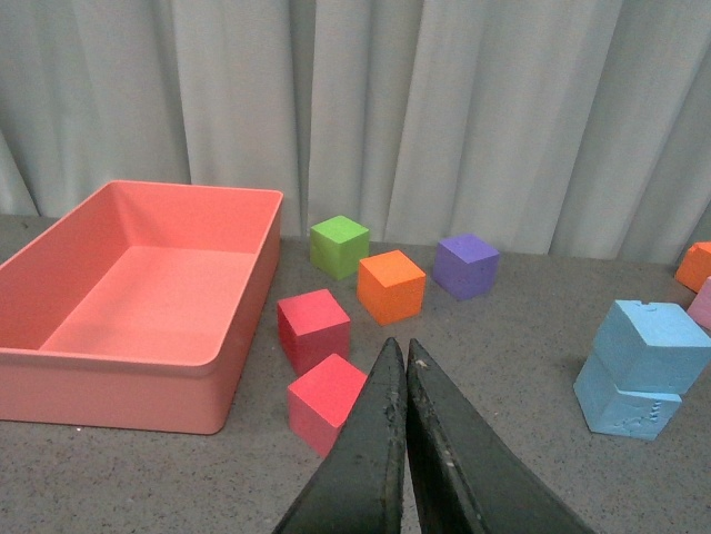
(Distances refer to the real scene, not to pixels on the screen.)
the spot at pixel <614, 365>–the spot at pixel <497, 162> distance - 34.2 cm.
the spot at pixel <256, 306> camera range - 50.2 cm.
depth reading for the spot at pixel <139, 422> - 38.9 cm.
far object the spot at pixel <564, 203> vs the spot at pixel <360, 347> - The spot at pixel <564, 203>.
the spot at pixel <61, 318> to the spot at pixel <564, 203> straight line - 71.0 cm.
